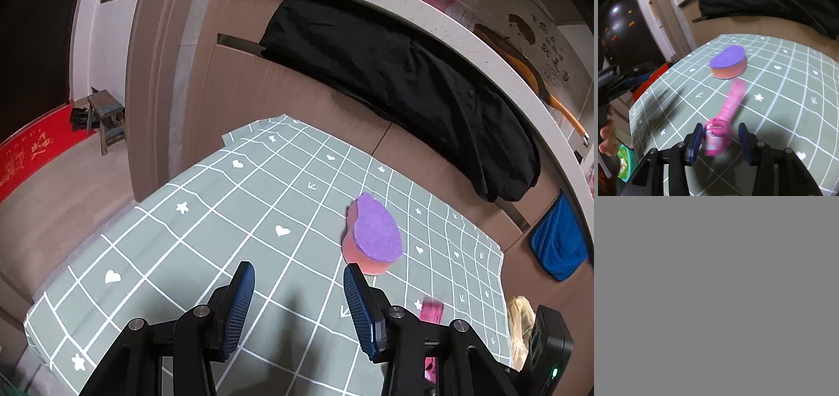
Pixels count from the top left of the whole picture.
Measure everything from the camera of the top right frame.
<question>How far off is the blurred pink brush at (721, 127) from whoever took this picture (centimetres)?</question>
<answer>10.6 cm</answer>
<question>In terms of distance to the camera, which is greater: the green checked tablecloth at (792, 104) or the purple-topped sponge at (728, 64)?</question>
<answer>The purple-topped sponge</answer>
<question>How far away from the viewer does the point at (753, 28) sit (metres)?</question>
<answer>0.296 m</answer>
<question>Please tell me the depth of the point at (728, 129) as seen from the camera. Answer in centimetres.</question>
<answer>11.1 cm</answer>
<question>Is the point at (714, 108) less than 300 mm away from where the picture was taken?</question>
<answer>Yes</answer>
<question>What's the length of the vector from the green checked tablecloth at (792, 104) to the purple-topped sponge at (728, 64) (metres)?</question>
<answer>0.130 m</answer>
